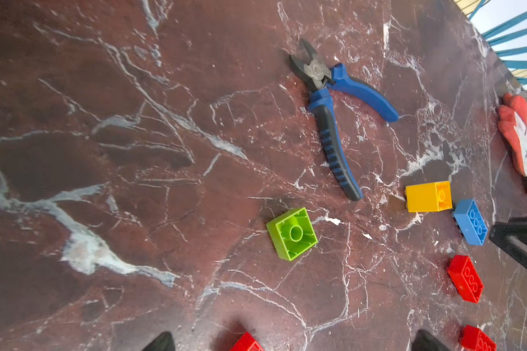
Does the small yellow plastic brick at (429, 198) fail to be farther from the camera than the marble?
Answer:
no
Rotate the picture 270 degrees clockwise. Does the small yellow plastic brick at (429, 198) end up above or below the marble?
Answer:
above
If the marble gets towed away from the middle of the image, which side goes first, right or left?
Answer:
left
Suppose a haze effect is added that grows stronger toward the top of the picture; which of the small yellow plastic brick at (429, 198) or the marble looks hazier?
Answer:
the marble
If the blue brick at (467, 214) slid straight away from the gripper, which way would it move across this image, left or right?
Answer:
right
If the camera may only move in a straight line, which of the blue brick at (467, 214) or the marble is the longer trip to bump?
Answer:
the blue brick
